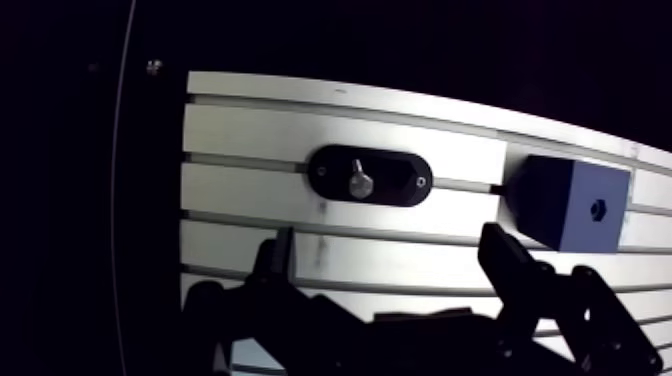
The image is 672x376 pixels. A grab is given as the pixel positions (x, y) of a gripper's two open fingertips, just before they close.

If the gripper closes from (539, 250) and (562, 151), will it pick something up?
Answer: Yes

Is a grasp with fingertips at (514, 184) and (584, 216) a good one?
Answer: No

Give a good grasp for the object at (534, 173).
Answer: [[544, 251], [576, 154]]

